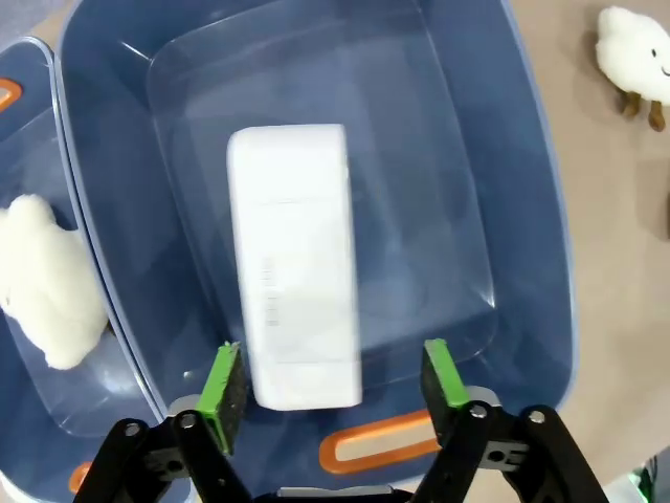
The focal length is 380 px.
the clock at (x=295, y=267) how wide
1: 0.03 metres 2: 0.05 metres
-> 2
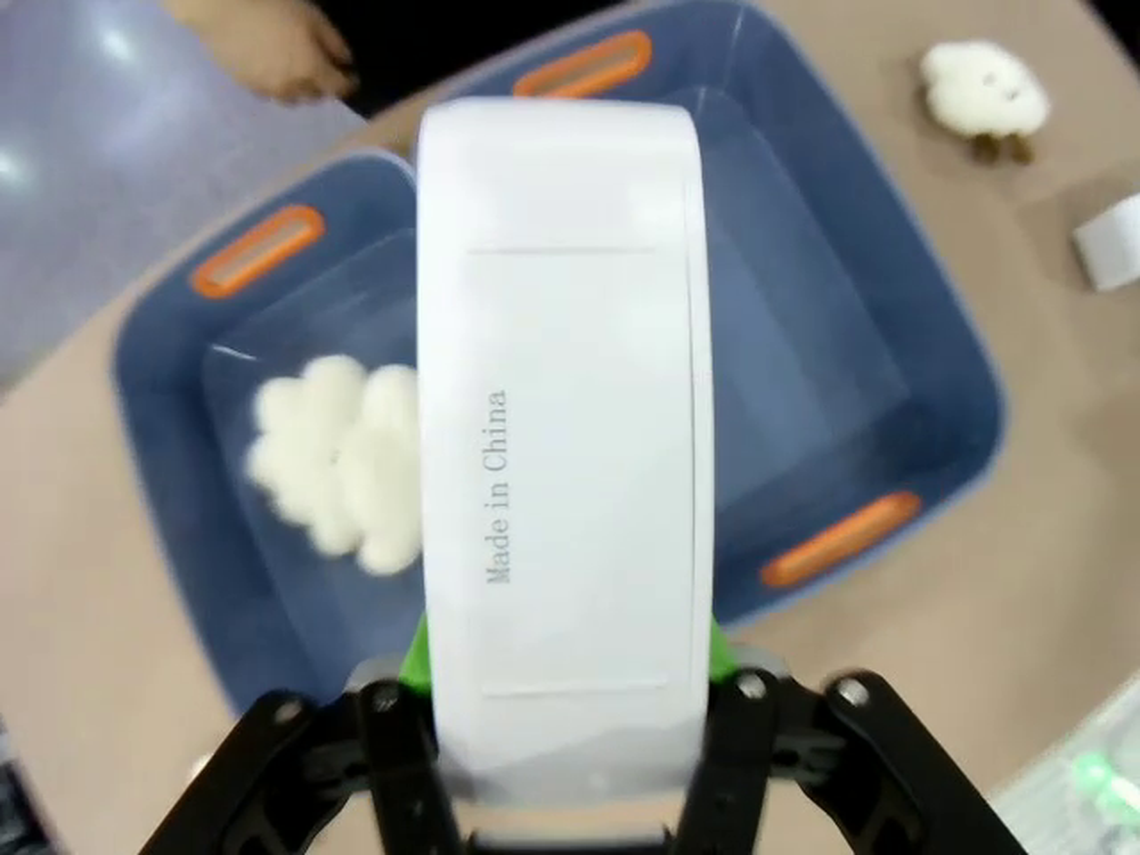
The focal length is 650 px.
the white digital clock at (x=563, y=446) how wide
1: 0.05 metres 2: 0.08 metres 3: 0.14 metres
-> 1
